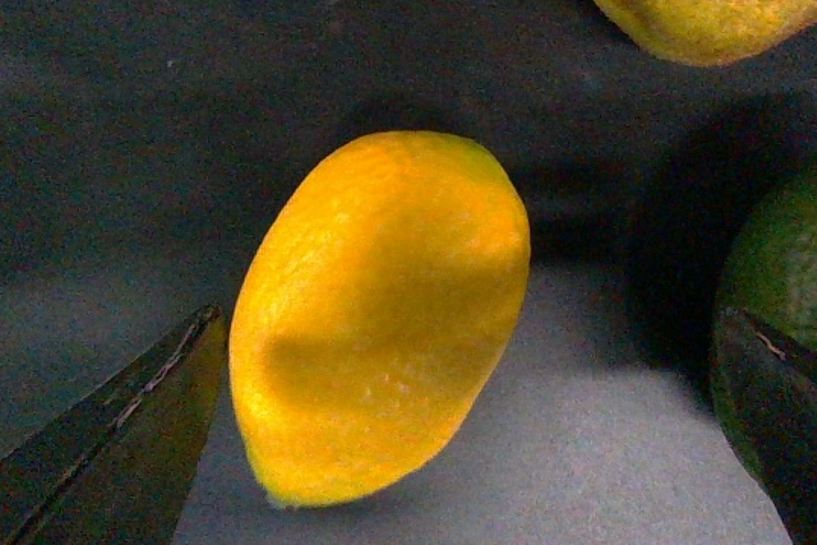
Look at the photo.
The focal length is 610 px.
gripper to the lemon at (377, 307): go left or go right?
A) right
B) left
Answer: B
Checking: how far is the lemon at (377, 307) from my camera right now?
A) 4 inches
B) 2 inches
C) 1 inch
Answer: A
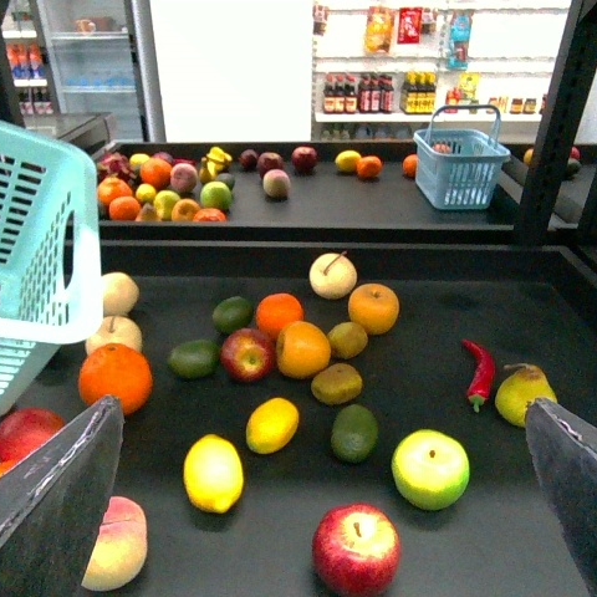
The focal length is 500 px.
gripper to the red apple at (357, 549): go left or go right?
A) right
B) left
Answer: A
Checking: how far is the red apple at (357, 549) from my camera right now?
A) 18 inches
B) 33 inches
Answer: A
